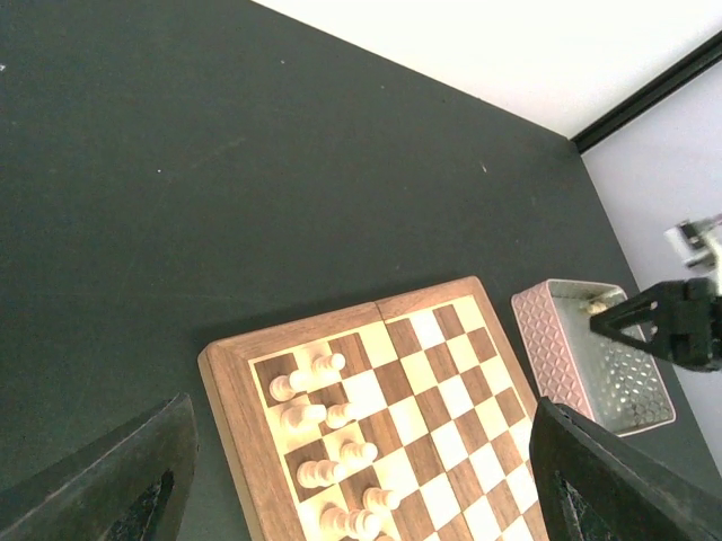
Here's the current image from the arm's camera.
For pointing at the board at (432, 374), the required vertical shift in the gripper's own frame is down.
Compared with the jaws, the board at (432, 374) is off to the right.
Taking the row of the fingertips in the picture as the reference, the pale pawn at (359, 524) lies below it.
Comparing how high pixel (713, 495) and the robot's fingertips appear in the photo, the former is lower.
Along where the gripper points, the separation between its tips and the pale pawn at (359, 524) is 0.085 m.
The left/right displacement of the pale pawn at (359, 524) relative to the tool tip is 0.004 m left.
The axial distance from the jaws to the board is 0.225 m.
